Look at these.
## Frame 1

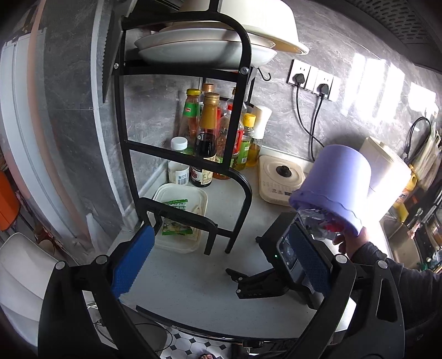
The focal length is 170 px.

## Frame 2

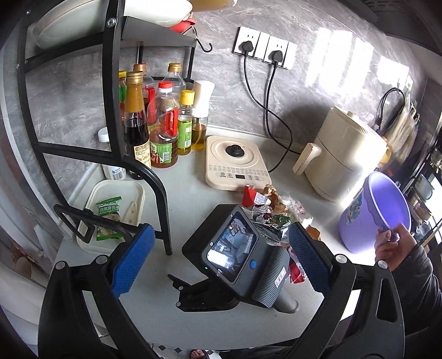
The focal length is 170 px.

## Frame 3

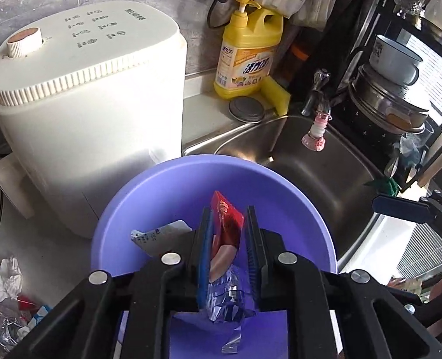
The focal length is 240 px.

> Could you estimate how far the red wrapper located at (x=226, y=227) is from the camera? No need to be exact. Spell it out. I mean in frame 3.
thirteen centimetres
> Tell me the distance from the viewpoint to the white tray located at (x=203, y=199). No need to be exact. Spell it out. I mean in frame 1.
forty-one centimetres
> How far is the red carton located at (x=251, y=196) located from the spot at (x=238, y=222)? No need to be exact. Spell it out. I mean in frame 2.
seventeen centimetres
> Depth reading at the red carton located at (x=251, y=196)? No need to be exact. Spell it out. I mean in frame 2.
thirty-six centimetres
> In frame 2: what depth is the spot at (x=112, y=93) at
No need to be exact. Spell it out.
nine centimetres
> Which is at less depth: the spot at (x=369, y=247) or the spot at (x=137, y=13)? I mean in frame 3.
the spot at (x=137, y=13)
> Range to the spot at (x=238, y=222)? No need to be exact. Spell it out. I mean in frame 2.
nineteen centimetres
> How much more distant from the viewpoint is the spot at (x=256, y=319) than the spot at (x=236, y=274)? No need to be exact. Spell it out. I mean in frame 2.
four centimetres
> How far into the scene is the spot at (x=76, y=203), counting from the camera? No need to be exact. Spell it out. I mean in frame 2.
twenty-four centimetres
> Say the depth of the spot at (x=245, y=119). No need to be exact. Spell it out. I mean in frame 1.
forty-five centimetres
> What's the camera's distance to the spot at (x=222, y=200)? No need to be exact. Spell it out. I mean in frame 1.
forty-four centimetres
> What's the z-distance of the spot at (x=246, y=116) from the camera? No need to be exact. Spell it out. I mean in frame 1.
forty-five centimetres
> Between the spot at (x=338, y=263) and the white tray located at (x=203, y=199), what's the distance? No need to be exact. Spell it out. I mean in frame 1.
thirty-seven centimetres
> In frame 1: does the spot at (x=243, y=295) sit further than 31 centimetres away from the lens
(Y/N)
N
